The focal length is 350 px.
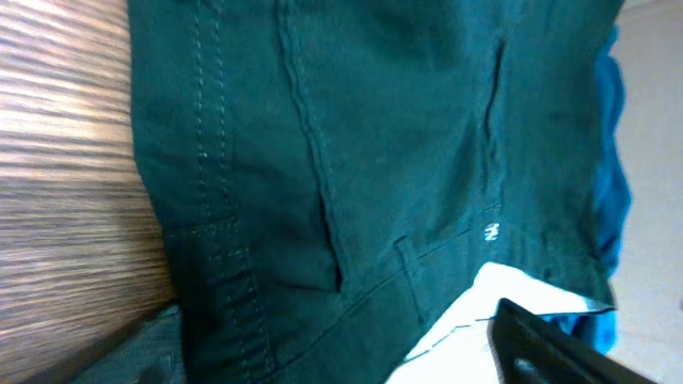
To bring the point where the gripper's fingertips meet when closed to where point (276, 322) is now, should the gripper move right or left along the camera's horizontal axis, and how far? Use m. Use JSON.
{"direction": "left", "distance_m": 0.023}

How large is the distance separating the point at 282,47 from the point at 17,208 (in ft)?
0.293

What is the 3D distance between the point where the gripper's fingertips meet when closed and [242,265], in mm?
39

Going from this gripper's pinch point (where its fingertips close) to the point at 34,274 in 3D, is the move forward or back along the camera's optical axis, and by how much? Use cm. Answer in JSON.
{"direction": "back", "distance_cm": 1.8}

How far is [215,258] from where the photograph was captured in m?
0.108

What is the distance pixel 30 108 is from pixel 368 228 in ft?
0.402

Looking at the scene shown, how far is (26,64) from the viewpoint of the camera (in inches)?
3.00

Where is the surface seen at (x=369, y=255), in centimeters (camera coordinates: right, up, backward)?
(1.3, -2.9, -16.2)

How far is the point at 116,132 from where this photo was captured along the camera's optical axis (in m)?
0.089

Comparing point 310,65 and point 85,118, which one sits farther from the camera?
point 310,65

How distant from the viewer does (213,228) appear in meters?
0.108

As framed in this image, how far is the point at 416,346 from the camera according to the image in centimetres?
20.0

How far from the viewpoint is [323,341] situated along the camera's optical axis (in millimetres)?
143

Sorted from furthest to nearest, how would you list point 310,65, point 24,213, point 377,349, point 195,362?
point 377,349 → point 310,65 → point 195,362 → point 24,213

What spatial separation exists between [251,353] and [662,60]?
2.519ft

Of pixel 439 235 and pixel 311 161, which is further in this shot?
pixel 439 235

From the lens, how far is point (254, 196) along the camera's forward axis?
12.0 centimetres

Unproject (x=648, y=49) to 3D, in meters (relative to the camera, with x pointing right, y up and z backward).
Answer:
(0.515, 0.242, -0.578)

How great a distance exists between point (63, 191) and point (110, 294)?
28 mm

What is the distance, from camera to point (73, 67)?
82mm

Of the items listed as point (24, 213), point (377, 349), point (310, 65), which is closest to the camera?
point (24, 213)

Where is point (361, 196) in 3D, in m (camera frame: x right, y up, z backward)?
(0.008, -0.002, -0.157)

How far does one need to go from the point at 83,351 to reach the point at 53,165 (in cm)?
4.5

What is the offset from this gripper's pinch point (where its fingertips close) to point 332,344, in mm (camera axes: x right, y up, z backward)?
(-3, -30, -51)

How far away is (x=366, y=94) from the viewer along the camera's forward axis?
15.6cm

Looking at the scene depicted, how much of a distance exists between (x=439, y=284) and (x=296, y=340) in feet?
0.365
